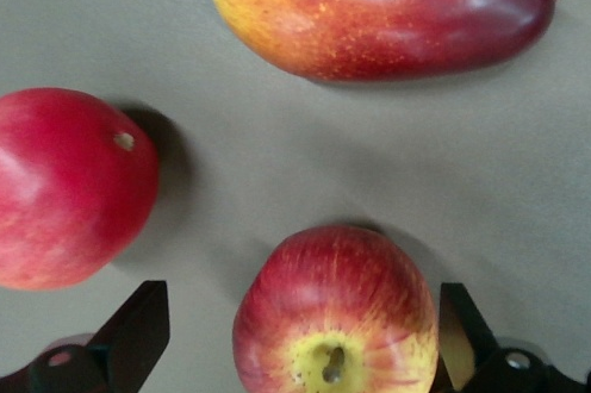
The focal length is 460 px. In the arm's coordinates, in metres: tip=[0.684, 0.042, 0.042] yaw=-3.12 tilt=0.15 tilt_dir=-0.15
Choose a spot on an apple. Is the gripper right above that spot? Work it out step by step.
Apple: pixel (335, 325)
Going straight down, the gripper lands at: (303, 308)
Error right in the image ≈ 0.014 m
Error up in the image ≈ 0.004 m
Image right, in the arm's axes = (cos(yaw), sin(yaw)) = (cos(-3.12), sin(-3.12)) = (-1.000, -0.022)
Image up, in the arm's axes = (-sin(yaw), cos(yaw)) = (0.022, -1.000)
Move = error right × image right + error up × image up = 0.014 × (-1.000, -0.022) + 0.004 × (0.022, -1.000) = (-0.014, -0.004) m
Goal = tip + move = (0.684, 0.042) + (-0.014, -0.004) = (0.670, 0.038) m
Length of the move = √((-0.014)² + (-0.004)²) = 0.015 m
Lined up (within 0.02 m)? 0.015 < 0.02, so yes
